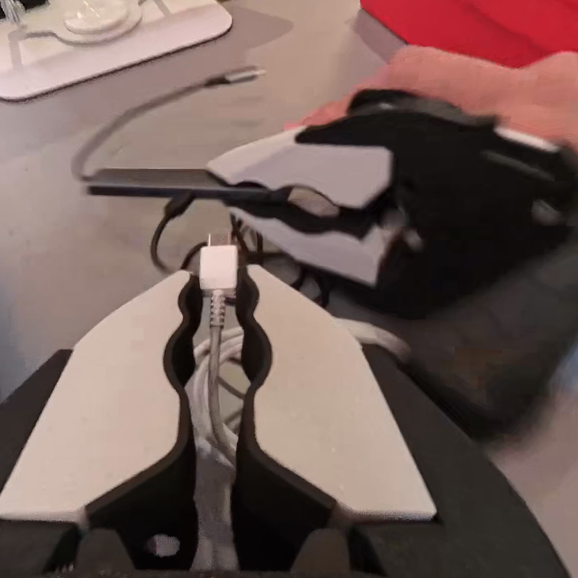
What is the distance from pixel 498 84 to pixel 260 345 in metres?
0.142

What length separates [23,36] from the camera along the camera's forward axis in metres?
0.383

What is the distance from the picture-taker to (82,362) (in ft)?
0.273

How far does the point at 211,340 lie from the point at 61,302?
0.140m

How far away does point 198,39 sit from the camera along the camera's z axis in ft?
1.268

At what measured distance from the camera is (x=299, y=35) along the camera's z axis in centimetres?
40.0

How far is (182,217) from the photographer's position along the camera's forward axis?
0.892ft

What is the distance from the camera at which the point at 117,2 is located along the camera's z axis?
40.5cm

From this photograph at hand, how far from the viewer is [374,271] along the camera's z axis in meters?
0.202

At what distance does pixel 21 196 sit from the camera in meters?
0.275

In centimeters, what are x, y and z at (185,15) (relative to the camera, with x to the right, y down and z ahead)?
(-10.4, -26.0, 41.0)

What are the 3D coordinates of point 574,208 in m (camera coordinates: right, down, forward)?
(0.082, -0.023, 0.145)

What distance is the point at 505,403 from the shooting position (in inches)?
3.82

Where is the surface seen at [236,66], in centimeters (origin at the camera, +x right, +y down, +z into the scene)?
(-5.0, -18.7, 36.9)
